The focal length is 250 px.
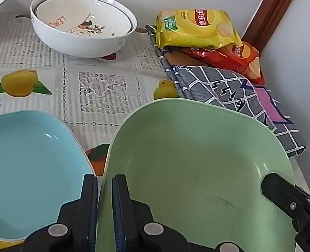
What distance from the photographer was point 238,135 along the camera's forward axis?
19.0cm

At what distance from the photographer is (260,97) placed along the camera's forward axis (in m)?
0.488

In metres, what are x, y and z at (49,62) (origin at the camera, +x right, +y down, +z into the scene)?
(-0.172, -0.107, 0.372)

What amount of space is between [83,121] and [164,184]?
203mm

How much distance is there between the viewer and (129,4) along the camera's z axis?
530 mm

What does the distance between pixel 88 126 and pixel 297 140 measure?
15.98 inches

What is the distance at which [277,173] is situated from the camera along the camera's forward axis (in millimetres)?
177

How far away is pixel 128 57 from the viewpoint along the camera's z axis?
1.520ft

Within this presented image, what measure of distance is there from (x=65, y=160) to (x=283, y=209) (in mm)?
227

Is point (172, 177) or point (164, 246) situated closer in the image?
point (164, 246)

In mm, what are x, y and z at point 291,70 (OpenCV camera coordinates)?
(402, -153, 618)

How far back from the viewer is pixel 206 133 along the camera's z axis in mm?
188

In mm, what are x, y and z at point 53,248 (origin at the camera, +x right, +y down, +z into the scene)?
(-30, 39, 65)

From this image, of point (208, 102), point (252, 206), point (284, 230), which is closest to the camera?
point (284, 230)

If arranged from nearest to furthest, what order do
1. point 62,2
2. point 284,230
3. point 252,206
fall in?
point 284,230 < point 252,206 < point 62,2

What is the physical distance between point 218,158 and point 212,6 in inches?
21.88

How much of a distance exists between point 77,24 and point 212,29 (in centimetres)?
28.0

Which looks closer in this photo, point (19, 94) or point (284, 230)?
point (284, 230)

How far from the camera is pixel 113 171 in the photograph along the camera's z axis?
136mm

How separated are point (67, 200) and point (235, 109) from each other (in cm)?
33.3

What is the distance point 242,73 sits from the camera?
1.725ft

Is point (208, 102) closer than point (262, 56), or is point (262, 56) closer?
point (208, 102)

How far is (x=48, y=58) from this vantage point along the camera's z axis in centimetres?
37.6
